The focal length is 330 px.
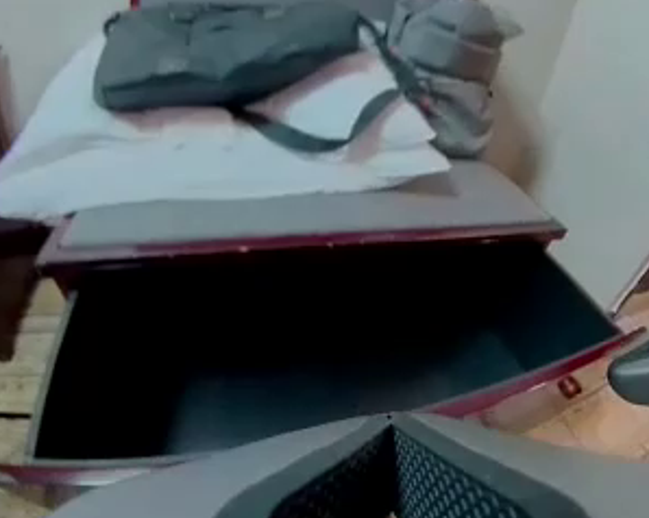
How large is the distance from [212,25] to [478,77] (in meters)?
0.56

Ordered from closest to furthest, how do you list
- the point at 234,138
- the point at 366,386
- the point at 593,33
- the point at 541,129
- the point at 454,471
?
the point at 454,471 → the point at 234,138 → the point at 366,386 → the point at 593,33 → the point at 541,129

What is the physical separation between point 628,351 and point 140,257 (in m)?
0.51

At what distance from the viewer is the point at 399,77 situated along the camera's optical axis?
0.61m

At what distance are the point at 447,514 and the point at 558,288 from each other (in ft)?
2.15

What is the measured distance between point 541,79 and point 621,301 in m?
0.85

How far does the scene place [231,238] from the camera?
0.45 m

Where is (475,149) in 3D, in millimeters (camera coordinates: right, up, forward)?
(352, 263, 699)

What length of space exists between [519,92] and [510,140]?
198 mm

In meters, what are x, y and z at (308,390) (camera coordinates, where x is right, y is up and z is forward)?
(-0.037, -0.258, 0.628)

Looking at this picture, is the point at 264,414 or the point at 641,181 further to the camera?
the point at 641,181

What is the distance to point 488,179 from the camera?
2.172ft

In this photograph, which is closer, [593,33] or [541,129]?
[593,33]

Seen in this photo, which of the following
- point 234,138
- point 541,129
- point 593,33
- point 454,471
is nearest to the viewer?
point 454,471

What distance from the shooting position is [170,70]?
44.6cm

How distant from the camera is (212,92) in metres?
0.51

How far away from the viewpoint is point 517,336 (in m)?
0.67

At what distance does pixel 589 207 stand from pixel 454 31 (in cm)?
80.3

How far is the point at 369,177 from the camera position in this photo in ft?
1.77

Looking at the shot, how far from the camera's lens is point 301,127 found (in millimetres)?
540

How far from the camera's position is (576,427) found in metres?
0.66

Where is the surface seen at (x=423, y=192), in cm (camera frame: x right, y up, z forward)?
(17.8, 12.2, 57.3)

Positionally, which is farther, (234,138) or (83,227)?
(234,138)
